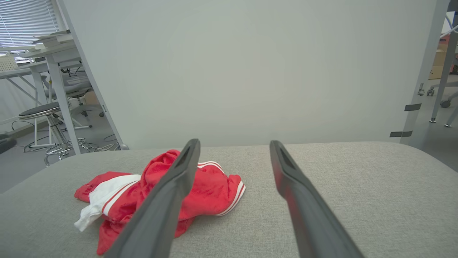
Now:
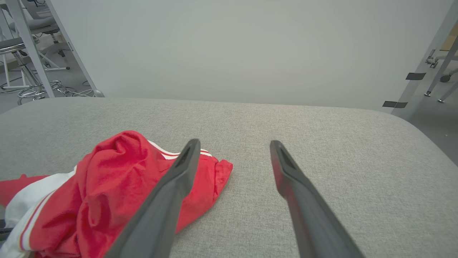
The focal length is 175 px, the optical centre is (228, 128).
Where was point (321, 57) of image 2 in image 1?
[323, 100]
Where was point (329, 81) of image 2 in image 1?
[335, 119]
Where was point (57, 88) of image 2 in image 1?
[82, 144]
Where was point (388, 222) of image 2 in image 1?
[417, 237]
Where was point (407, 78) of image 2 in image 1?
[405, 109]
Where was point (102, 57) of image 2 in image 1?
[132, 115]
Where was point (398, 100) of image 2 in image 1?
[403, 130]
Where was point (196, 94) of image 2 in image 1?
[214, 141]
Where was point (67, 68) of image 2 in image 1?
[90, 126]
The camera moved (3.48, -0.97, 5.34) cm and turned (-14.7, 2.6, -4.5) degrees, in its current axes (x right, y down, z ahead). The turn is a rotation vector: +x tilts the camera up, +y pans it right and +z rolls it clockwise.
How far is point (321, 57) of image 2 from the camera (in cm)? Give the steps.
Match in image 1: (323, 100)
Lens distortion: small
Corrected for the turn = (323, 100) rotated by (14.7, -2.6, 4.5) degrees = (323, 60)
Shift in y = 60 − 57 = 3 px, too small to triangulate
Depth ≈ 49.1 cm
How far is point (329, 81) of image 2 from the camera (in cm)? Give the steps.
Match in image 1: (335, 119)
Lens distortion: small
Corrected for the turn = (335, 119) rotated by (14.7, -2.6, 4.5) degrees = (331, 82)
Shift in x = 331 − 329 = 2 px, too small to triangulate
Depth ≈ 52.8 cm
